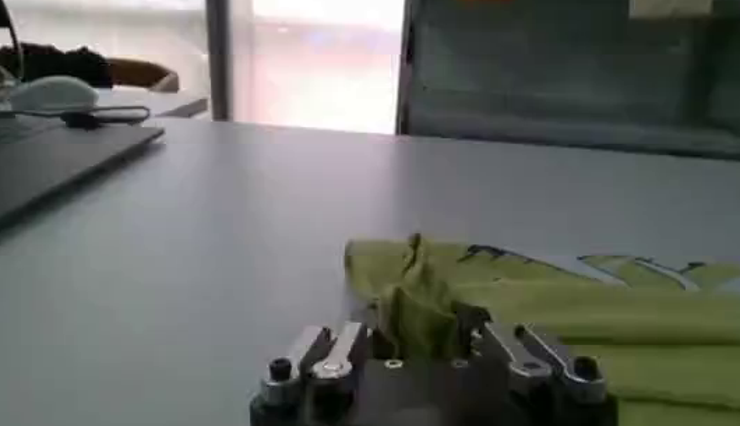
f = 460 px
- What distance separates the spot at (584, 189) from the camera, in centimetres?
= 45.1
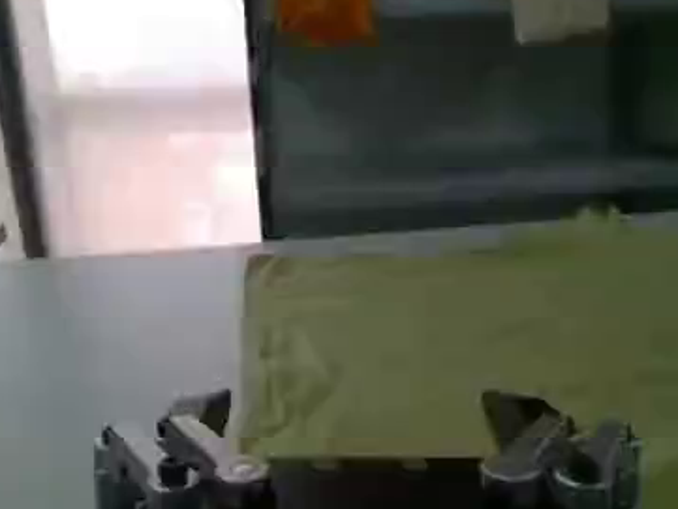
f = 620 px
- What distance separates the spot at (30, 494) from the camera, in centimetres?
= 29.6
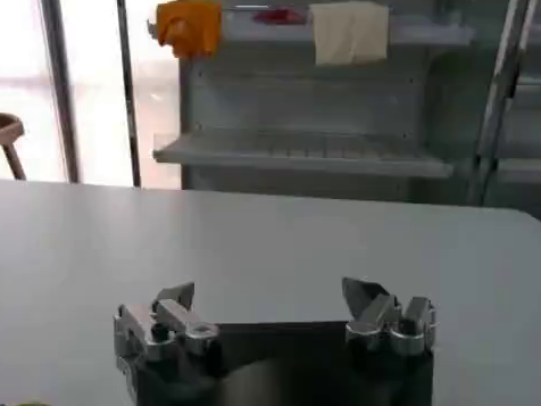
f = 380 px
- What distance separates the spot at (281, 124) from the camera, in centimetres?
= 147.6
